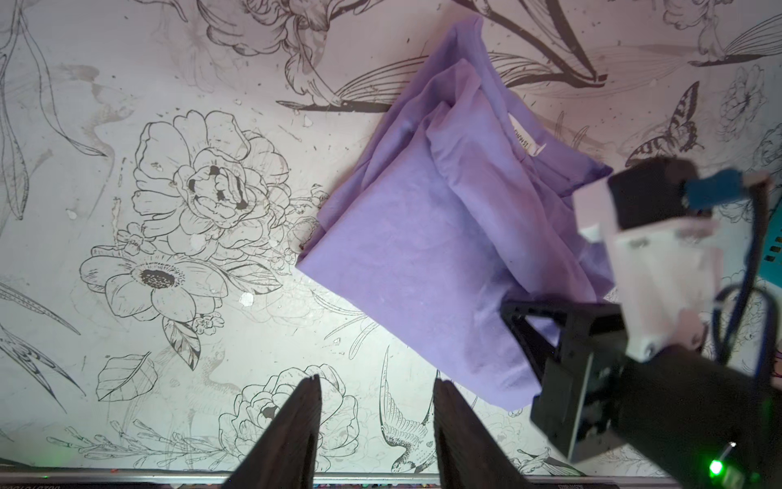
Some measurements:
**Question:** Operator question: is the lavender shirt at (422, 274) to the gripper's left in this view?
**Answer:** no

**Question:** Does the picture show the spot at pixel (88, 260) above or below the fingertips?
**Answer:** above

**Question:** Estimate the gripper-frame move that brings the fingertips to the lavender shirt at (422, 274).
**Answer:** 3.5cm right, 3.3cm down, 12.0cm forward

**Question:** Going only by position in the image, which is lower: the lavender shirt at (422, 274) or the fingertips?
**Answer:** the fingertips

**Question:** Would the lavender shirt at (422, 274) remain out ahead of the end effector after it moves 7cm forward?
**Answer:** yes

